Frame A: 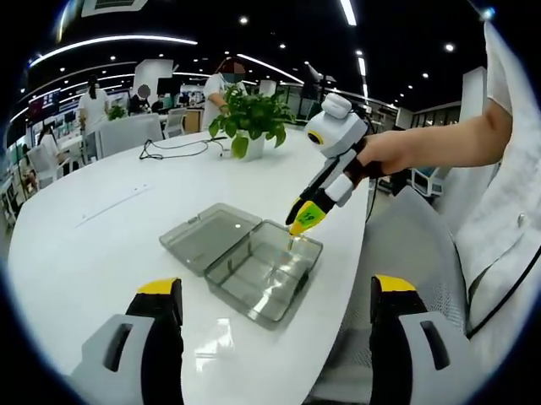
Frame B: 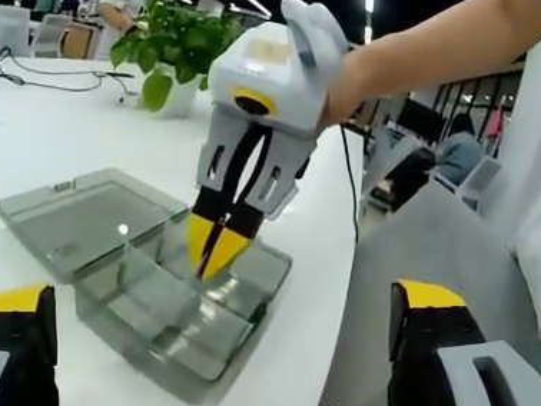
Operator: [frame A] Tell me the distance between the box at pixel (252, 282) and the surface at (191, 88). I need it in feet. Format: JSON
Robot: {"result_ft": 19.1}
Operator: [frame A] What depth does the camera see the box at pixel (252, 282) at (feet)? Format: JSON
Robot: {"result_ft": 0.8}
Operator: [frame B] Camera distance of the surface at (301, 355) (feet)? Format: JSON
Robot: {"result_ft": 0.8}
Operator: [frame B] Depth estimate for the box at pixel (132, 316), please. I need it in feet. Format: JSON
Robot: {"result_ft": 0.7}
